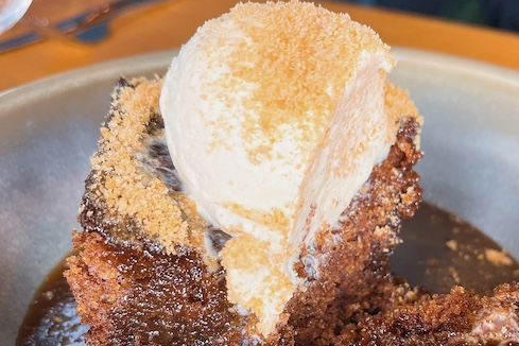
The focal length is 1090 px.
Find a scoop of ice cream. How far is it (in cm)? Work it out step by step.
Pixel: (275, 134)
Endpoints: (259, 328), (294, 0)
Size in the image = √((294 − 259)² + (328 − 0)²) = 330 px
True size ≈ 7.2 cm
Distance from the camera = focal length × true size ÷ size in the image = 1090 × 7.2 ÷ 330 = 23.8 cm
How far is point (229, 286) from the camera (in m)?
0.238
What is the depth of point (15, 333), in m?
0.254
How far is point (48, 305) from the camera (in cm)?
26.5
